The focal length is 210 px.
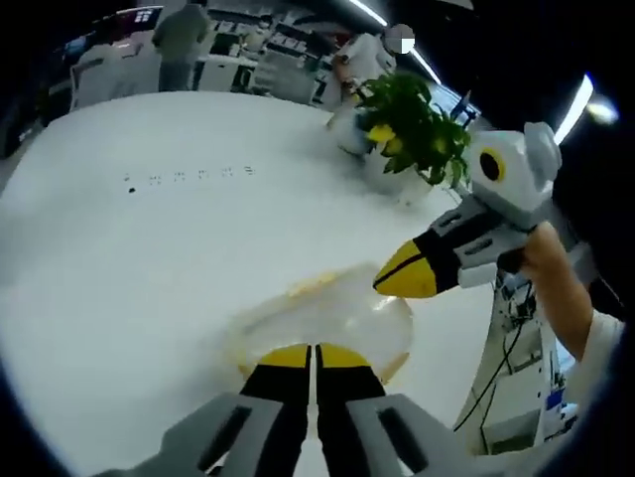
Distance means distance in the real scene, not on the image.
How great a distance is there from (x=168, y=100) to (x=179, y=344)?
2.439 feet

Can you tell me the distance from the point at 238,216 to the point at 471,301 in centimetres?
58.4

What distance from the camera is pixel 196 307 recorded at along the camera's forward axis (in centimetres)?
18.6

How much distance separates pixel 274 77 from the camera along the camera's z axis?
1847mm

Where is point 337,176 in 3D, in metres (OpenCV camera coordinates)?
(0.056, -0.169, 0.483)

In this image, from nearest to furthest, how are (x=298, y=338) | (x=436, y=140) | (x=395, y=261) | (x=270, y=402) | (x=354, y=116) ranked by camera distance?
1. (x=270, y=402)
2. (x=395, y=261)
3. (x=298, y=338)
4. (x=436, y=140)
5. (x=354, y=116)

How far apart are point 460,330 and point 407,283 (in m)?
0.36

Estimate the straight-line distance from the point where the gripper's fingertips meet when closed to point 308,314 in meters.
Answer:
0.12

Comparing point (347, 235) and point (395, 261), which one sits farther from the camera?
point (347, 235)

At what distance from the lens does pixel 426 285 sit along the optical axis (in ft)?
0.41

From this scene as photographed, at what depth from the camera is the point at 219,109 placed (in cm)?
49.4

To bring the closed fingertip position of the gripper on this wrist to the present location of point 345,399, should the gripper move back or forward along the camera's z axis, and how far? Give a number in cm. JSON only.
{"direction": "back", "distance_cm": 6.4}

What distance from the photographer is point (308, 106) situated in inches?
34.59

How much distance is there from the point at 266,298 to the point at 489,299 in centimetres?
70.4

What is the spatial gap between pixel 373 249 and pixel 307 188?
17.2 centimetres

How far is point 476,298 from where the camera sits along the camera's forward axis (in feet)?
1.49

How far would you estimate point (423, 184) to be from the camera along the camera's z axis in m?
0.48

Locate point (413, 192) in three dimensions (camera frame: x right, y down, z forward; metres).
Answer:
(0.266, -0.146, 0.507)

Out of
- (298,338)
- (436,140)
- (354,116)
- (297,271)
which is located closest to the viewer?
(298,338)

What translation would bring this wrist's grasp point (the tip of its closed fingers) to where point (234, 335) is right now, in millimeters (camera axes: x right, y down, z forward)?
(-79, 40, 64)

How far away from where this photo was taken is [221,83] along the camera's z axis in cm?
186.1

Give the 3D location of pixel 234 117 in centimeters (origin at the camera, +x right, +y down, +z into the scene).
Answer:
(-23.1, -37.0, 48.8)

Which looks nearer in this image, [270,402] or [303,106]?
[270,402]

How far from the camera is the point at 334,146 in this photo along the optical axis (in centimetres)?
61.6

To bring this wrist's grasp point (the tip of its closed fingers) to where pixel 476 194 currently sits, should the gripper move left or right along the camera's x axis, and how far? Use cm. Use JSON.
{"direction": "right", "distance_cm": 14.6}

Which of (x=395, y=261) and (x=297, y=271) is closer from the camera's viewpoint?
(x=395, y=261)

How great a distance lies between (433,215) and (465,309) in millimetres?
358
